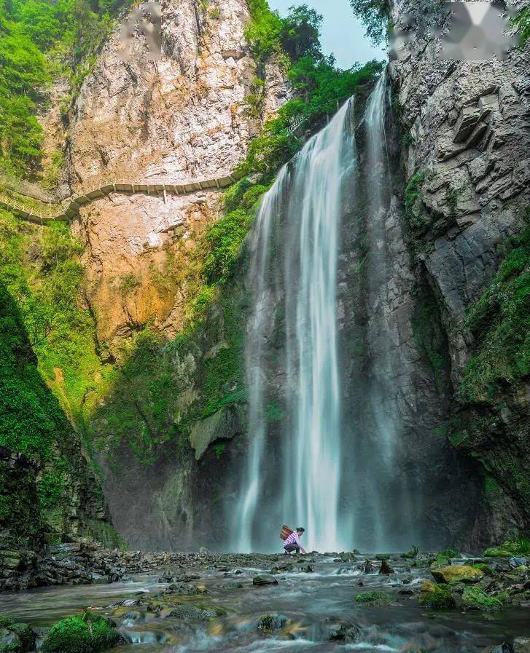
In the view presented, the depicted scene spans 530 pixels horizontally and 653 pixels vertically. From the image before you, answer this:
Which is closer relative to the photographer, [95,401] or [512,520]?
[512,520]

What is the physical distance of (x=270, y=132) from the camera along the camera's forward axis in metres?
28.1

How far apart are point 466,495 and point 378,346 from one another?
222 inches

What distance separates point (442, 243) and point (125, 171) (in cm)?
2205

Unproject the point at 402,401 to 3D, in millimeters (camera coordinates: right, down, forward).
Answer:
(4687, 2568, 14922)

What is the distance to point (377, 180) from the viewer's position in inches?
726

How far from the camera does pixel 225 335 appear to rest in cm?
2080

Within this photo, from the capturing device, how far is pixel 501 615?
4.25 m

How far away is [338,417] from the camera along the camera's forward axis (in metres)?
16.2

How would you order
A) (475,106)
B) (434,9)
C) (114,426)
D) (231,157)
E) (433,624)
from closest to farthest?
(433,624) < (475,106) < (434,9) < (114,426) < (231,157)

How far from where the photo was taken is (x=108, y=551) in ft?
33.0

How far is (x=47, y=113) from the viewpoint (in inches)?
1307

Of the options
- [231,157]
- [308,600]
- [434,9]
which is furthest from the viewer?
[231,157]

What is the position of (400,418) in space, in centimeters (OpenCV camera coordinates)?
(460, 314, 1480)

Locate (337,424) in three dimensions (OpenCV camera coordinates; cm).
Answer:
(268, 362, 1617)

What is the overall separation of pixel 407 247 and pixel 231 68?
23010mm

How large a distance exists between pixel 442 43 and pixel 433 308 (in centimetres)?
946

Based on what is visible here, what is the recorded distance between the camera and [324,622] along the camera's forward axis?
4270 millimetres

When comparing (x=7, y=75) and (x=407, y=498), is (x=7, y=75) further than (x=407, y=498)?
Yes

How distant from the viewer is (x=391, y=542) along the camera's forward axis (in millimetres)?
13625

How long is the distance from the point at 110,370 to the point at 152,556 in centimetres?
1316

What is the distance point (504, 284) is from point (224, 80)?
27346mm
